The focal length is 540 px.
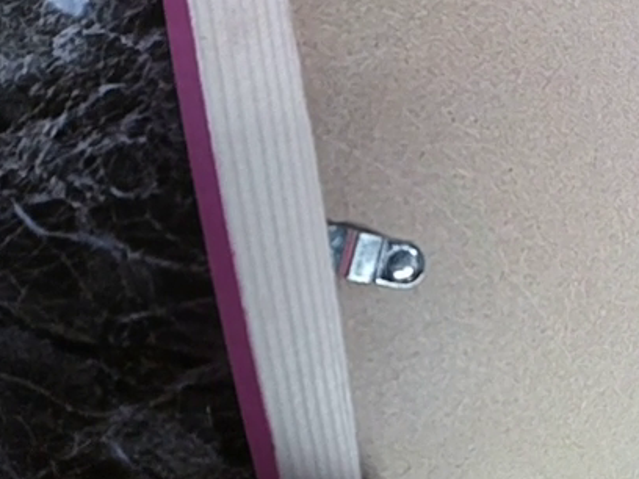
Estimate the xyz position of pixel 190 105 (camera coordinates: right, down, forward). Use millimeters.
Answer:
(-20, -21, 79)

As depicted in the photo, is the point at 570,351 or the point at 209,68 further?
the point at 570,351

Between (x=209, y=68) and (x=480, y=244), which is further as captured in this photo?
(x=480, y=244)

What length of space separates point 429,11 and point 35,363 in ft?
0.306

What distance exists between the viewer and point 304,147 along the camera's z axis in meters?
0.081

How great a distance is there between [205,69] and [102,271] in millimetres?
37

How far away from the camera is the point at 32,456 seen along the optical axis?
0.266 feet

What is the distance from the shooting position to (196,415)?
0.304ft

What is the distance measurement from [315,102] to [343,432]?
57 mm

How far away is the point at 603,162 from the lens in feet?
0.373

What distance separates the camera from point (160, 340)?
0.088m

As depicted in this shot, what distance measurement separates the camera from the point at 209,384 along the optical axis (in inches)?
3.66

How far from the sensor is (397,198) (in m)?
0.094

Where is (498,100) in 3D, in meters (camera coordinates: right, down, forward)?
(0.035, -0.027, 0.100)

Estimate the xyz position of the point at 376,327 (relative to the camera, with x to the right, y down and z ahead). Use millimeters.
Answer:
(10, 16, 95)

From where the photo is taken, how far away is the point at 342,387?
89mm

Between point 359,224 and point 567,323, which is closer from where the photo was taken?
point 359,224

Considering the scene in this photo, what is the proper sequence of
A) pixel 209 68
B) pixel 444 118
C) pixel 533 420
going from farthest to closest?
pixel 533 420, pixel 444 118, pixel 209 68

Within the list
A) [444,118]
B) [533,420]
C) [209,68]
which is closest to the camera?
[209,68]

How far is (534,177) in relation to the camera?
105mm

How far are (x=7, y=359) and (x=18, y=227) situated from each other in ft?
0.074

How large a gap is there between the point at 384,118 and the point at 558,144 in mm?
44
